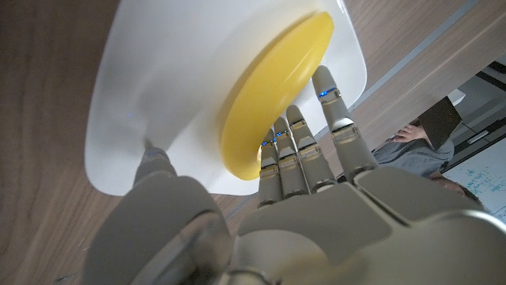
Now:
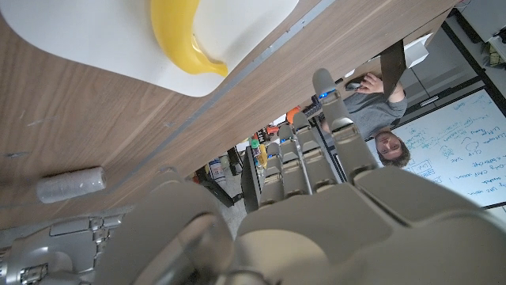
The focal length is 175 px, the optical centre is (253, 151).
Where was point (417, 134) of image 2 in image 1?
[478, 175]
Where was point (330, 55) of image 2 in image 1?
[376, 124]
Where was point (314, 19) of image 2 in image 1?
[363, 101]
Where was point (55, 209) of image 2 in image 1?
out of view
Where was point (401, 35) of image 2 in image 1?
[448, 91]
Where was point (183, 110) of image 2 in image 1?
[228, 205]
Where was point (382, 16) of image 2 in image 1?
[429, 82]
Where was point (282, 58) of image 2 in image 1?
[330, 139]
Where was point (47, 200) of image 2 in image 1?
out of view
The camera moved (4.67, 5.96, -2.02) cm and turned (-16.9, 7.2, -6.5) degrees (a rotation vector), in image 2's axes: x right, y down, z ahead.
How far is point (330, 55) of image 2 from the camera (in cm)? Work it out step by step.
Same point in image 1: (376, 124)
Lens distortion: small, but non-square pixels can throw off triangulation
Depth by eye ≈ 36.3 cm
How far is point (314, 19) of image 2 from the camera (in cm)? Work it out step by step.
Same point in image 1: (363, 101)
Lens distortion: small, but non-square pixels can throw off triangulation
Depth by eye ≈ 26.5 cm
